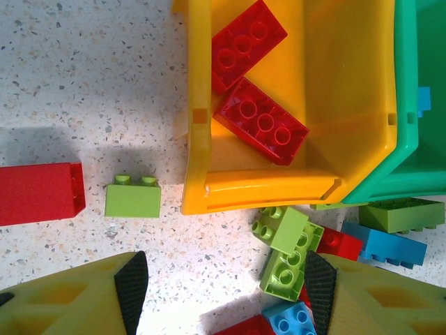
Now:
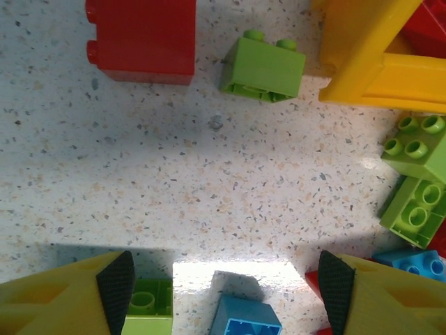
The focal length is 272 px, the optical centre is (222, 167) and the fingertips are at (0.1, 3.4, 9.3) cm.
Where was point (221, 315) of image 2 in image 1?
out of view
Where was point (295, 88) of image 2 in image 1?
[156, 212]
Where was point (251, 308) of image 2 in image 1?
out of view
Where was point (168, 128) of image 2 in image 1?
[72, 243]
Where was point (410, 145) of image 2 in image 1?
[262, 229]
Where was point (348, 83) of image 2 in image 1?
[191, 206]
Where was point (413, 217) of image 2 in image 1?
[284, 277]
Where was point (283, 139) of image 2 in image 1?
[169, 234]
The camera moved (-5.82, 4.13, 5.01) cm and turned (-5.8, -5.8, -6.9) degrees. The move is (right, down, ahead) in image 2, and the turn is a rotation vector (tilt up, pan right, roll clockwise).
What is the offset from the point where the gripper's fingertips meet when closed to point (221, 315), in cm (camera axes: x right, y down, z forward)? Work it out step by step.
In image 1: out of view, so can't triangulate
Depth by eye: about 15.4 cm
Right of the camera = (x - centre x) * depth / focal length = (221 - 222) * 15.4 / 272 = -0.1 cm
Down from the camera = (y - centre y) * depth / focal length = (315 - 167) * 15.4 / 272 = 8.4 cm
From the fingertips = (right, down, depth) - fingertips = (-0.1, 8.4, 15.4) - (0.1, 3.4, 9.3) = (-0.2, 5.0, 6.1) cm
Between the fingers? no
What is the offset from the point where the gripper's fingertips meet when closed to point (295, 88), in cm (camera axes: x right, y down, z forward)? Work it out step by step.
In image 1: (156, 212)
Lens distortion: small
Without the rotation = (156, 212) rotated by (5.8, 5.8, 6.9) degrees = (182, 177)
Shift in x = 182 - 295 = -113 px
Pixels from centre = 182 - 222 = -40 px
Depth = (focal length * move right - pixels from centre * move ahead) / shift = (272 * (-5.82) - (-40) * 5.01) / (-113) = (-1583.04 - (-200.4)) / (-113) = -1382.64 / (-113) = 12.2 cm
Right of the camera = (x - centre x) * depth / focal length = (295 - 222) * 12.2 / 272 = 3.3 cm
Down from the camera = (y - centre y) * depth / focal length = (88 - 167) * 12.2 / 272 = -3.5 cm
From the fingertips = (right, down, depth) - fingertips = (3.3, -3.5, 12.2) - (0.1, 3.4, 9.3) = (3.2, -6.9, 2.9) cm
Between the fingers? no
